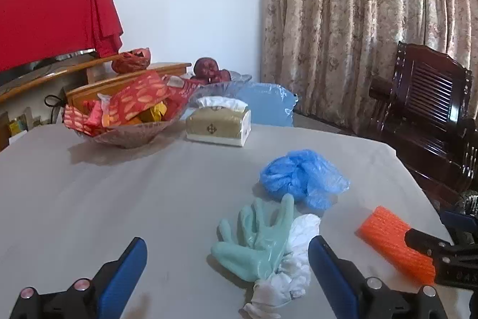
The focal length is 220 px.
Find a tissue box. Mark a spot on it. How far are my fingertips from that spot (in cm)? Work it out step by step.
Where the fingertips would meet: pixel (227, 234), depth: about 13.1 cm
Tissue box: pixel (214, 124), depth: about 41.1 cm
Ahead = object depth - fingertip depth = 41.1 - 13.1 = 28.0 cm
Right of the fingertips: about -2.6 cm
Down from the fingertips: about -13.5 cm
Distance = sqrt(ahead^2 + right^2 + down^2) = sqrt(28.0^2 + (-2.6)^2 + (-13.5)^2) = 31.2 cm
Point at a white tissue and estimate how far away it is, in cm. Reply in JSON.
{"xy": [290, 281], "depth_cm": 16.4}
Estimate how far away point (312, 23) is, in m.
1.629
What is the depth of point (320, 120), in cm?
201.3
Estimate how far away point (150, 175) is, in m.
0.347
